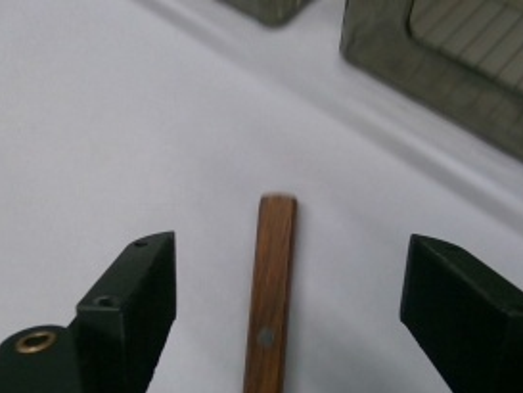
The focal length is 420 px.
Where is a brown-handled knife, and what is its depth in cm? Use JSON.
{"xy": [265, 369], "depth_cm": 14.8}
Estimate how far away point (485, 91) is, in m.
0.168
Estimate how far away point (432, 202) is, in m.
0.177
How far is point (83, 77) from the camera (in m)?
0.233
